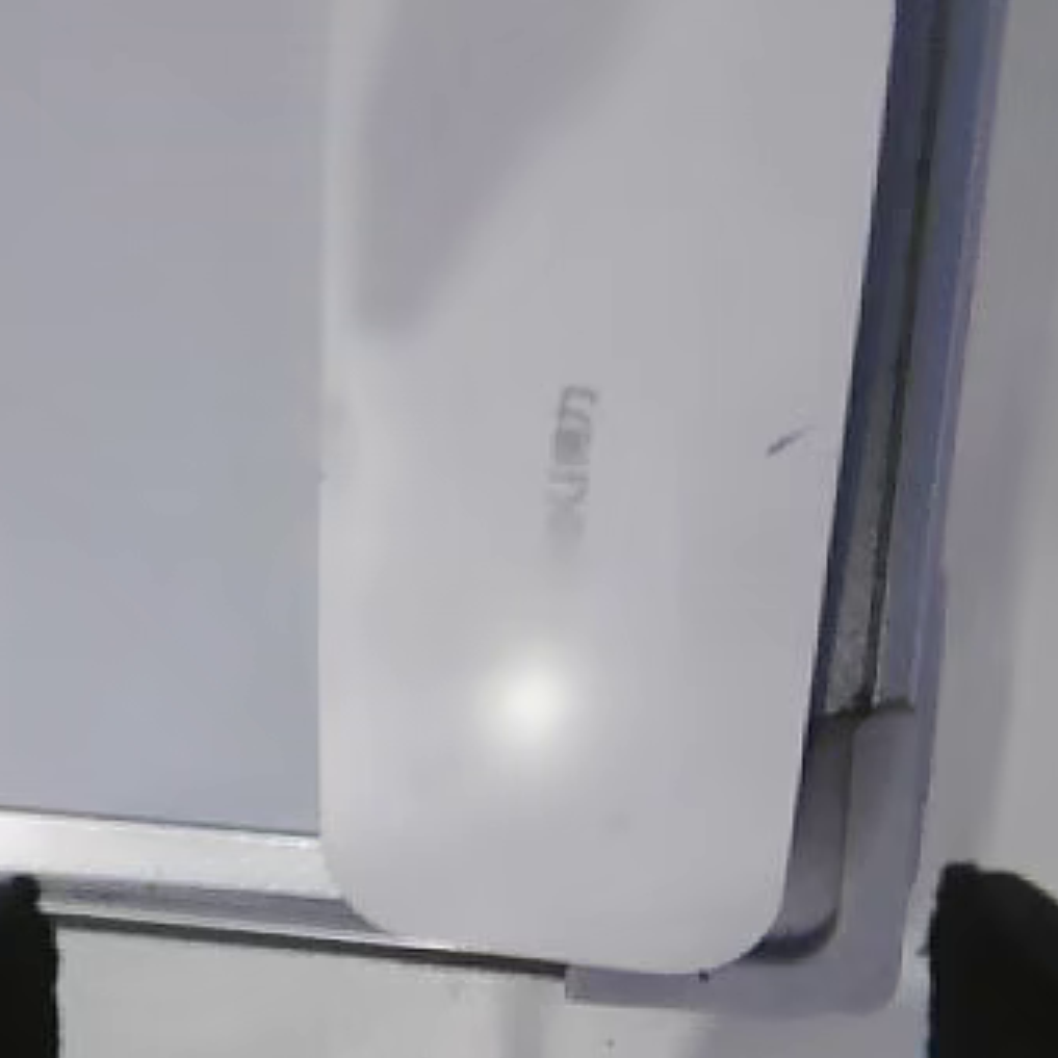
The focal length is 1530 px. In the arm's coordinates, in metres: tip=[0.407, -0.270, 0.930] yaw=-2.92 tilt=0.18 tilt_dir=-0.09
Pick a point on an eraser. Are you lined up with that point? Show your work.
Eraser: at (588, 426)
Spot straight below the gripper: (566, 659)
Error right in the image: about 0.001 m
Error up in the image: about 0.028 m
Image right, in the arm's axes = (cos(yaw), sin(yaw)) = (cos(-2.92), sin(-2.92)) = (-0.976, -0.220)
Image up, in the arm's axes = (-sin(yaw), cos(yaw)) = (0.220, -0.976)
Move = error right * image right + error up * image up = 0.001 * (-0.976, -0.220) + 0.028 * (0.220, -0.976) = (0.005, -0.028) m
New position = tip + move = (0.407, -0.270) + (0.005, -0.028) = (0.412, -0.298) m
Length of the move = sqrt(0.005^2 + (-0.028)^2) = 0.028 m
Lined up (within 0.02 m)? 0.028 >= 0.02, so no
